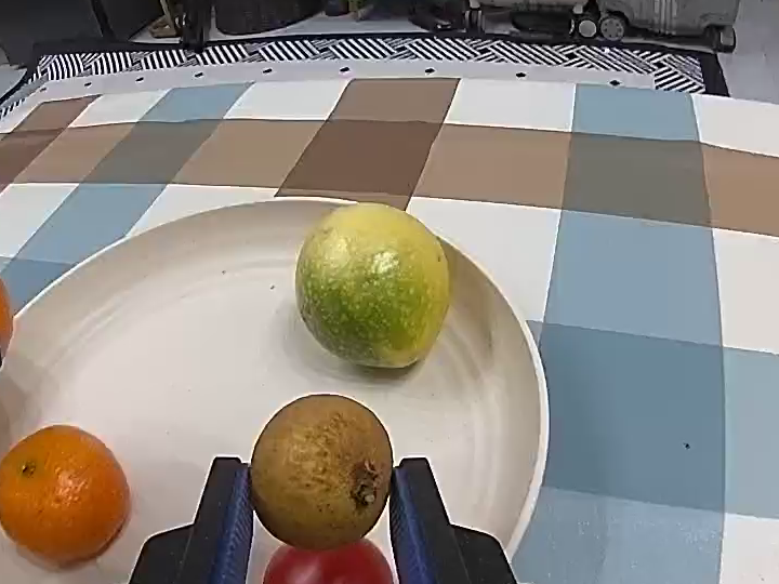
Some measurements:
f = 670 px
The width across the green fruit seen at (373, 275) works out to fifty-two millimetres.
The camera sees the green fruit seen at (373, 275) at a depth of two hundred twelve millimetres.
